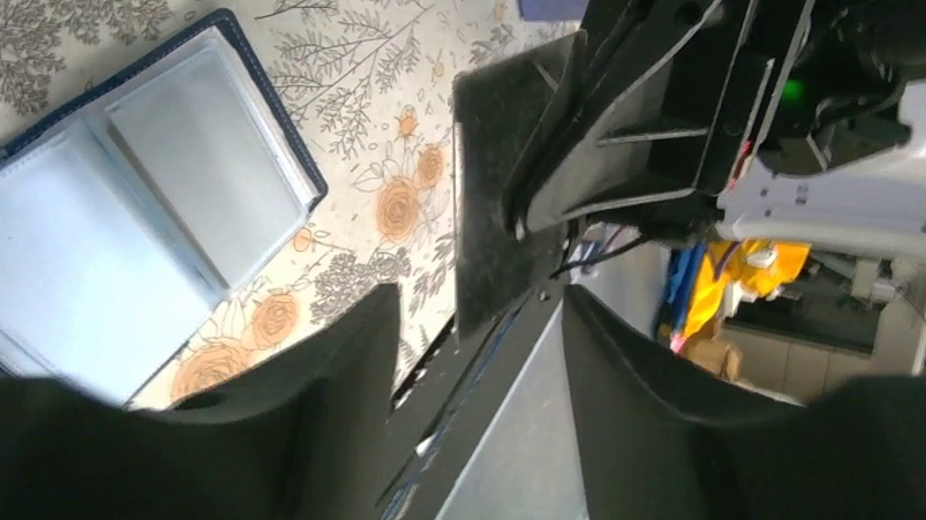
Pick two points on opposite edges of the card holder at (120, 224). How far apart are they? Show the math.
Real size ≈ 9.8 cm
Opposite edges: (47, 118), (194, 331)
Apparent size = sqrt((194 - 47)^2 + (331 - 118)^2) = 259 px
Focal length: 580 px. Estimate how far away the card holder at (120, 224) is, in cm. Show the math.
Depth = focal length * real size / apparent size = 580 * 9.8 / 259 = 21.9 cm
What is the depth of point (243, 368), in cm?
28.0
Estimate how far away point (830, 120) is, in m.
0.28
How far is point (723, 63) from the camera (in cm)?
18.9
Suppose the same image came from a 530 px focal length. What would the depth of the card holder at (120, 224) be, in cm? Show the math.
Depth = focal length * real size / apparent size = 530 * 9.8 / 259 = 20.1 cm
